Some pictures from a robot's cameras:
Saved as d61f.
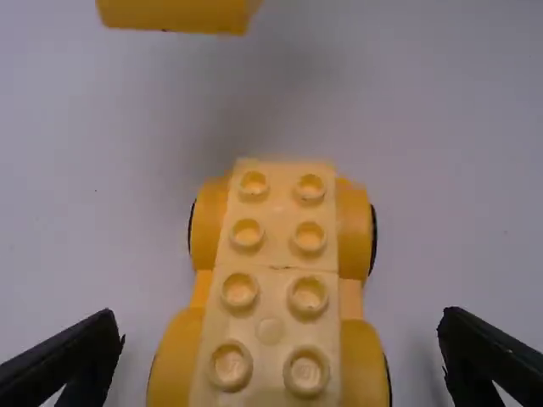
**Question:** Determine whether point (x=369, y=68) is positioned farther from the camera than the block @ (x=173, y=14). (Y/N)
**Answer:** Y

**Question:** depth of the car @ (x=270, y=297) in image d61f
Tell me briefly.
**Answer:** The depth is 8.0 cm.

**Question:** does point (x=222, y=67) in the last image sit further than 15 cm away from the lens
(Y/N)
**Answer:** Y

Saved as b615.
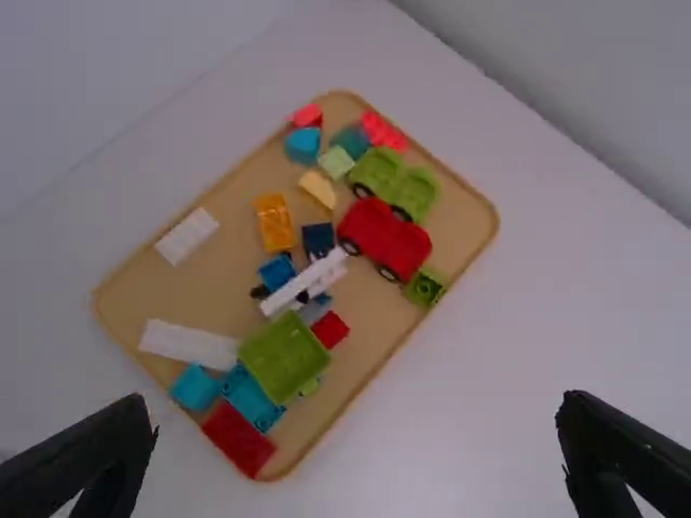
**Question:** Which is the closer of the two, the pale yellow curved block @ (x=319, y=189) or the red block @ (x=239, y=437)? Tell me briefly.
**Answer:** It looks like the red block is nearer.

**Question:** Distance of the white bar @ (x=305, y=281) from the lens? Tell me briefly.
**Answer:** Its depth is about 40.2 cm.

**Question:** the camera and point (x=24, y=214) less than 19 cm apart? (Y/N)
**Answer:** N

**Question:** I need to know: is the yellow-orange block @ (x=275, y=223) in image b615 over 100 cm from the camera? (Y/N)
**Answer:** N

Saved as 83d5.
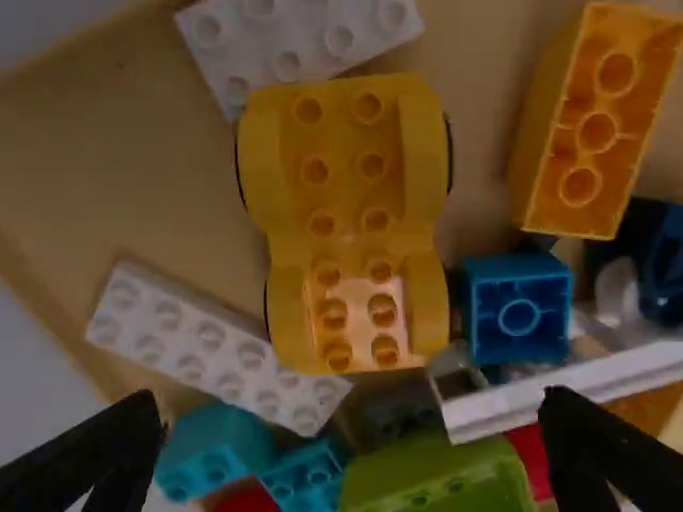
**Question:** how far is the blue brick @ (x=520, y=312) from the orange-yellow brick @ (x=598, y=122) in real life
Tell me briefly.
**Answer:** Around 6.4 cm.

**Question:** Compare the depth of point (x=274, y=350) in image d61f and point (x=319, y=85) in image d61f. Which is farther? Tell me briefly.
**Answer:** Point (x=319, y=85) in image d61f sits farther back.

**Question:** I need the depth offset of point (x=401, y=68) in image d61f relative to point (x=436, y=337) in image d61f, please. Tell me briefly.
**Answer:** About 8.9 cm further away.

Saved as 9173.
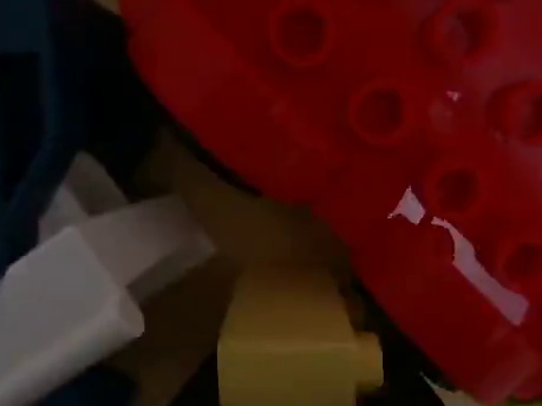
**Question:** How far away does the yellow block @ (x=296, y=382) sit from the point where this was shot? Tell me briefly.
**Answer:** It's about 6.8 cm away.

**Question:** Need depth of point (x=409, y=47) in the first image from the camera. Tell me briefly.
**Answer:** Close to 21.5 cm.

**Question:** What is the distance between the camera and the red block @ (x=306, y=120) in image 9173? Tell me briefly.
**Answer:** That's 6.4 cm.

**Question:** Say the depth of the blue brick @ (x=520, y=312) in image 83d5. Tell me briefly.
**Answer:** 14.0 cm from the camera.

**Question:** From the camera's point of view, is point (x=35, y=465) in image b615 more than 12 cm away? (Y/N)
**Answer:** N

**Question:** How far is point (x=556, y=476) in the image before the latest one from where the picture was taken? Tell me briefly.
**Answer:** 8.8 cm, roughly.

